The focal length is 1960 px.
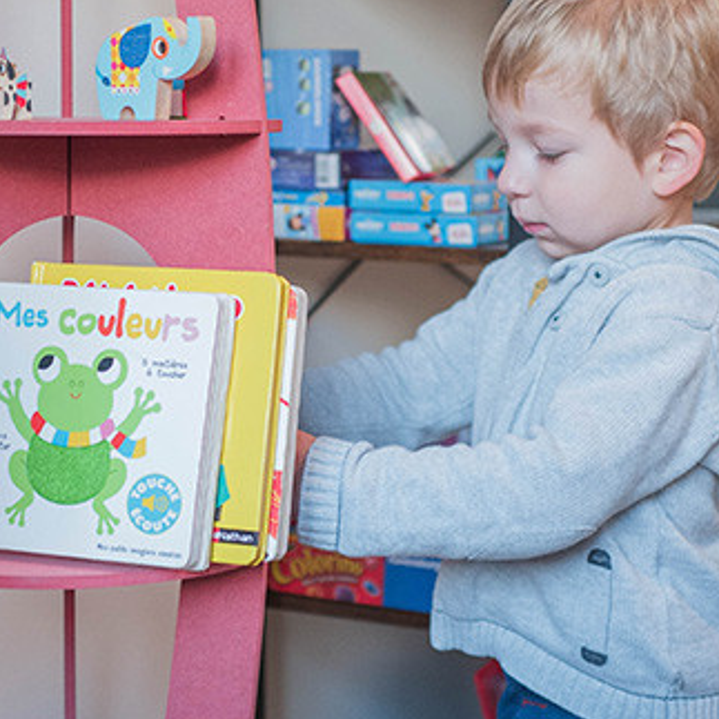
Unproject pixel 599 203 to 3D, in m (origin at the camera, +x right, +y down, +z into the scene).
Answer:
(0.18, -0.12, 1.46)

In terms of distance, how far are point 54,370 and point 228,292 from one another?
0.45 ft

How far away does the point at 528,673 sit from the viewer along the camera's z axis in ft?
4.84

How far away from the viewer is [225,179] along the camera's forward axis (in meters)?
1.46

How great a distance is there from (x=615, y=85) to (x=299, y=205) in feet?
1.90

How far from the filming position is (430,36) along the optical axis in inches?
95.1

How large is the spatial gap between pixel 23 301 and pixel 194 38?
228 mm

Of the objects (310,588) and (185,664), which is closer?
(185,664)

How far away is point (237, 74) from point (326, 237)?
1.72ft

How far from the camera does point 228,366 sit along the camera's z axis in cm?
137

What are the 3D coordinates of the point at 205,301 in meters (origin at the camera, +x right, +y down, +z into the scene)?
(-0.11, -0.04, 1.36)

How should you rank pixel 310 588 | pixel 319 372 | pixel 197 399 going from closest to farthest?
pixel 197 399 → pixel 319 372 → pixel 310 588

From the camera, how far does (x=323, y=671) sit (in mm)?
2261

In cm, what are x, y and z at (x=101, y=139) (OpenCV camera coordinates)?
(-20, -17, 152)

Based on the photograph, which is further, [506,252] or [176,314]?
[506,252]

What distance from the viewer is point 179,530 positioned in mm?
1337

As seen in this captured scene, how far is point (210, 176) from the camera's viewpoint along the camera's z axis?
1.47 meters

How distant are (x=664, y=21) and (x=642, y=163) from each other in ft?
0.34

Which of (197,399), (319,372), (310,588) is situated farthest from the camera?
(310,588)

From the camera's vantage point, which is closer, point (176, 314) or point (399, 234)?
point (176, 314)

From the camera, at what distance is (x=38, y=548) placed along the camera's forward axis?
4.51 feet

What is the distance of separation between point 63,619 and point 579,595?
21.9 inches

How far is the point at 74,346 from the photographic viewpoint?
140cm
